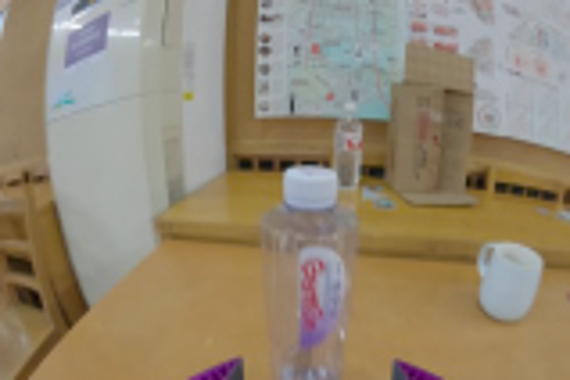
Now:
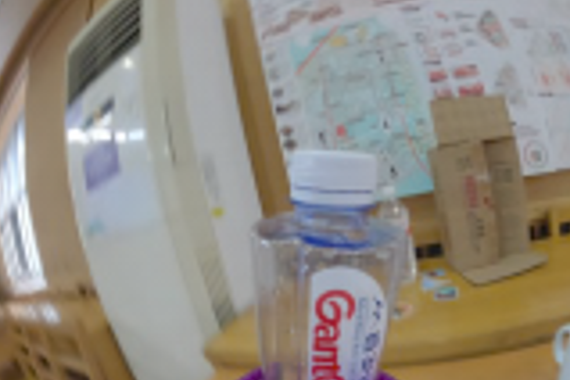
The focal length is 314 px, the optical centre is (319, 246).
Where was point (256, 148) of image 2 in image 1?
[231, 48]
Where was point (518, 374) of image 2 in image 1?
[441, 278]
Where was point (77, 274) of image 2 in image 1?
[24, 160]
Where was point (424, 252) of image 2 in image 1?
[368, 171]
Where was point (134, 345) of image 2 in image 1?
[77, 225]
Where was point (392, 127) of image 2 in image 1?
[364, 57]
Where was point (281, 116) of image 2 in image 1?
[263, 24]
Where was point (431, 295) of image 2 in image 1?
[371, 204]
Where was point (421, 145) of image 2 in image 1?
[386, 78]
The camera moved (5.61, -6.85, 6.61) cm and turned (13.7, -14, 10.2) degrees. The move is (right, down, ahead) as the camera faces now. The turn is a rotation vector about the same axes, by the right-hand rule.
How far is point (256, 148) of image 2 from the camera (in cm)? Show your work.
In image 1: (231, 48)
Lens distortion: too large to triangulate
Depth by eye ≈ 98.3 cm
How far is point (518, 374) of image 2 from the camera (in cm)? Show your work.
In image 1: (441, 278)
Lens distortion: too large to triangulate
Depth by eye ≈ 36.0 cm
